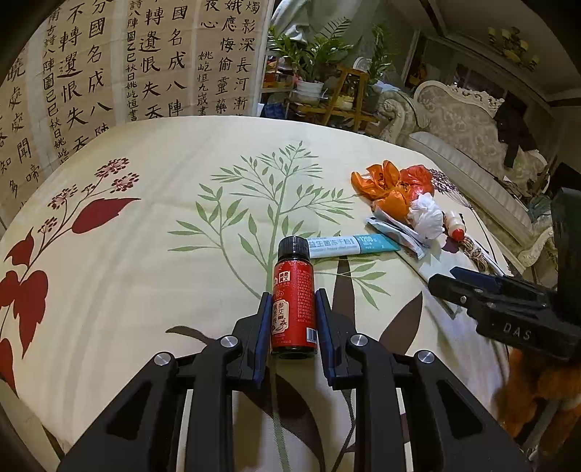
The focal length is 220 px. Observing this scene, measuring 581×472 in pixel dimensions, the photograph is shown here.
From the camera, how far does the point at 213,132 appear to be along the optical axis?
0.315 m

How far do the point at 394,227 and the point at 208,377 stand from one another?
0.202 metres

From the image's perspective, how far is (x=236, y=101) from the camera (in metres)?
0.835

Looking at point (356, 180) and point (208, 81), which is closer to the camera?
point (356, 180)

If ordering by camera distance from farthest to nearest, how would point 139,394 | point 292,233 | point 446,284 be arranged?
point 292,233, point 446,284, point 139,394

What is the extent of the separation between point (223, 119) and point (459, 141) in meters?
2.098

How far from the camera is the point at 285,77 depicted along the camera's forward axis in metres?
1.104

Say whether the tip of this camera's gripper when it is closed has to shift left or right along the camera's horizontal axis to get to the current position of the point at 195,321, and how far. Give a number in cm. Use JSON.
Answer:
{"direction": "left", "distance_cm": 6.1}

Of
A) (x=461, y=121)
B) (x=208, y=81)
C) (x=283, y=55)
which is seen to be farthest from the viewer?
(x=461, y=121)

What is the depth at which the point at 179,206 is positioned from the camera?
189 millimetres

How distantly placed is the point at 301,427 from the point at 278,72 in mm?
1667

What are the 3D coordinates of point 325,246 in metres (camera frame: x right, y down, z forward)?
(0.025, 0.002, 0.173)

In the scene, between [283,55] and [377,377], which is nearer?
[377,377]

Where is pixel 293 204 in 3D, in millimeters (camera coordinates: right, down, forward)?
(0, -39, 217)

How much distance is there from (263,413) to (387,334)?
99 millimetres

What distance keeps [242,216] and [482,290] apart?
0.203 m

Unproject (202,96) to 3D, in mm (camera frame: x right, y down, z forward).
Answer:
(-370, -599, 703)

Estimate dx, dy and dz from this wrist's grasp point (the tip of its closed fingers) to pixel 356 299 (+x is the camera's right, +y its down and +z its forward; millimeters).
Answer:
(47, 6, 26)

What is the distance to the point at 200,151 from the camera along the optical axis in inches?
10.50

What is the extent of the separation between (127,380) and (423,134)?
73.26 inches

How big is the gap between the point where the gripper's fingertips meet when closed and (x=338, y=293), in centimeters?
4.3

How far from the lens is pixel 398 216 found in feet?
0.698

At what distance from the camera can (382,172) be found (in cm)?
23.6

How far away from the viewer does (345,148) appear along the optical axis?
34.8cm

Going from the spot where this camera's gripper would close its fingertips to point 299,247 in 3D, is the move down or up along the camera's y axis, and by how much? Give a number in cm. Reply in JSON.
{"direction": "up", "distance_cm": 3.3}

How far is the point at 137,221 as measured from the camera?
167 mm

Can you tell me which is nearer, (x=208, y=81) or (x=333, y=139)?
(x=333, y=139)
